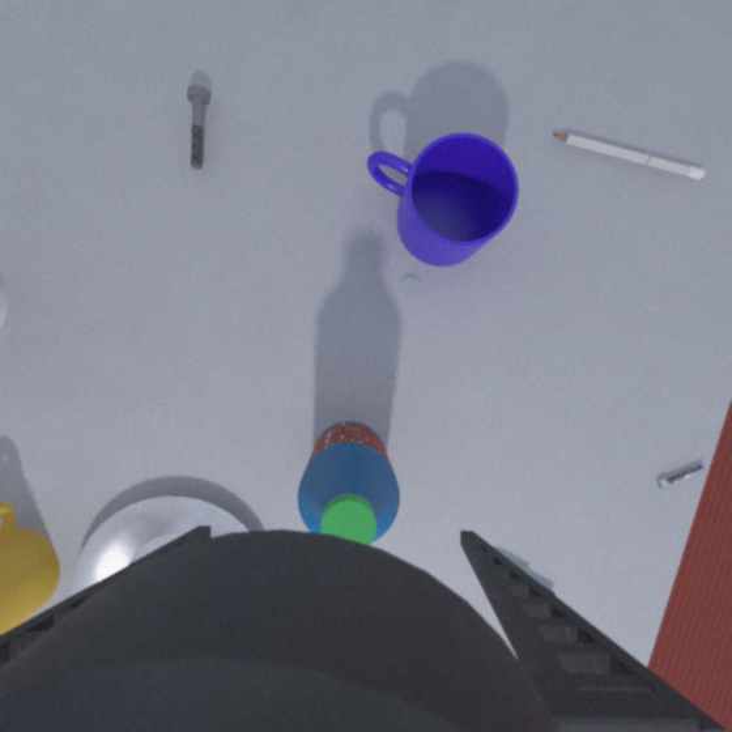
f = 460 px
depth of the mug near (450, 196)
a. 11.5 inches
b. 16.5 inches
b
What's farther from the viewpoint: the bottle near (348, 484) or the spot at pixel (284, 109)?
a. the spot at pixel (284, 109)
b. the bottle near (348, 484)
a
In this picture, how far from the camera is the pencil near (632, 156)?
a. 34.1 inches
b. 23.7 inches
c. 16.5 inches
c
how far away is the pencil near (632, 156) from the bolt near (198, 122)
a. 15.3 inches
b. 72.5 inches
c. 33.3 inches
a
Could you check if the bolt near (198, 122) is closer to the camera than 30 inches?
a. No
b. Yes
b
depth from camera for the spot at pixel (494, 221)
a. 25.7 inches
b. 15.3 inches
b
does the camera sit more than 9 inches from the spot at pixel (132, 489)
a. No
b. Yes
b
